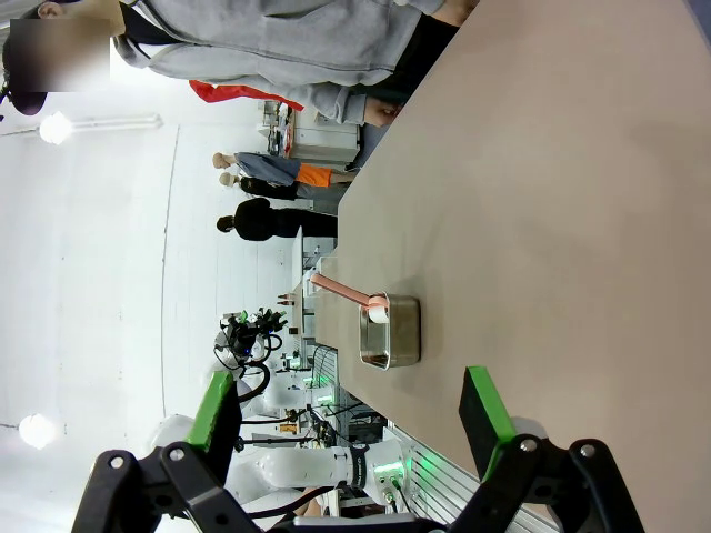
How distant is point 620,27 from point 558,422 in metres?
0.335

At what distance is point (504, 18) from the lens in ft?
1.231

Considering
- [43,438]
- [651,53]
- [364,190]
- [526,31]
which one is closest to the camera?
[651,53]

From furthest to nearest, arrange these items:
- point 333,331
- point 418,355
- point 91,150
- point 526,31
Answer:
point 91,150, point 333,331, point 418,355, point 526,31

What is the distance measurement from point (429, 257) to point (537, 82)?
1.037ft

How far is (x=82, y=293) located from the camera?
14.135ft

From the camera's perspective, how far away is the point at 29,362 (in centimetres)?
392.6

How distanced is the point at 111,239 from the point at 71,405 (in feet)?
7.348

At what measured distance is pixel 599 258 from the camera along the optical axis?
0.274m

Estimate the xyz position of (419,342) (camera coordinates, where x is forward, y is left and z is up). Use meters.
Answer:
(0.620, -0.098, -0.108)

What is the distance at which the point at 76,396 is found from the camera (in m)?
4.087

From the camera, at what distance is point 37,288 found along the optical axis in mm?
4098

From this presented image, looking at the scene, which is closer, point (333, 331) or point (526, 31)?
point (526, 31)

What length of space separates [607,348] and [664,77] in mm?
204

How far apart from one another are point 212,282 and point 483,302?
4862mm

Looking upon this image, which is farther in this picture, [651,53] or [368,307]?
[368,307]

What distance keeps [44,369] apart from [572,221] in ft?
18.835

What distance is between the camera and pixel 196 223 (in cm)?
490.2

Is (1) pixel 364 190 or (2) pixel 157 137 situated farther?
(2) pixel 157 137

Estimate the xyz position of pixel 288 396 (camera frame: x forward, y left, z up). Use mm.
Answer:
(2121, 375, -678)

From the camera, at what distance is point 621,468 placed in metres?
0.226

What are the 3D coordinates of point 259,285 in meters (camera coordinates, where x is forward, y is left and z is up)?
(5.069, 1.247, -0.161)

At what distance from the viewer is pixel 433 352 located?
1.887 feet
